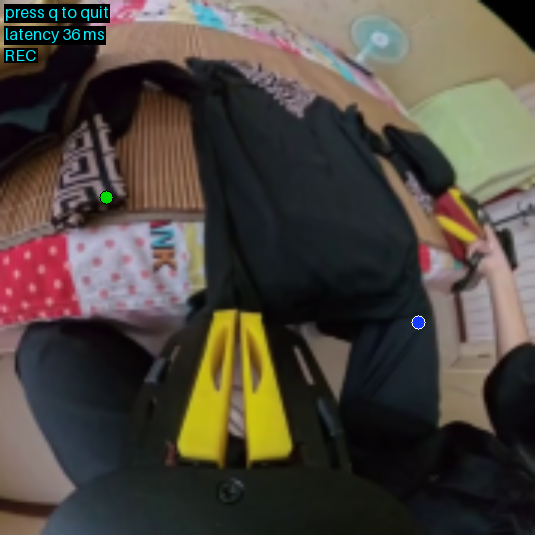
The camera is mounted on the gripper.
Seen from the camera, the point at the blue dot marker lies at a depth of 41.5 cm.
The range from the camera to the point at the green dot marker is 19.8 cm.
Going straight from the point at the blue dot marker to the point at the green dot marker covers 56.9 cm.
